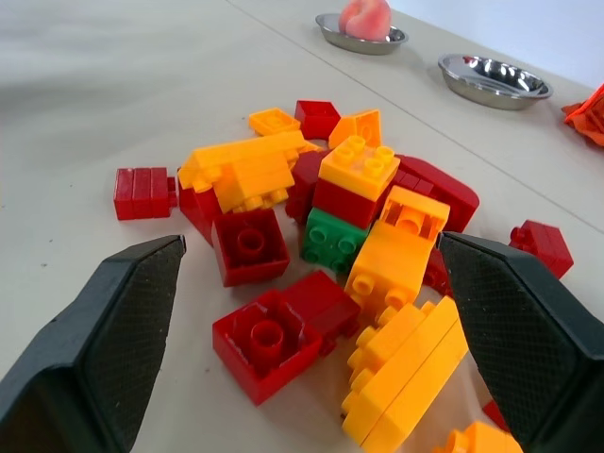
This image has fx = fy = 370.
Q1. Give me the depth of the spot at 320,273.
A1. The depth is 17.0 centimeters.

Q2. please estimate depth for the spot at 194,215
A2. It's 20.7 centimeters away.

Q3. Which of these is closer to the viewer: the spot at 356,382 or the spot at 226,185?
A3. Should be the spot at 356,382.

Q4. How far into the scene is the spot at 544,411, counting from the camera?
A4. 6.3 centimeters, roughly.

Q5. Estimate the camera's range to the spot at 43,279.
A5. Around 17.4 centimeters.

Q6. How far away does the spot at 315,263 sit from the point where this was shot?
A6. Estimated at 20.9 centimeters.

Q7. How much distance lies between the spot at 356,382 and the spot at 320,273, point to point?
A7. It comes to 5.2 centimeters.

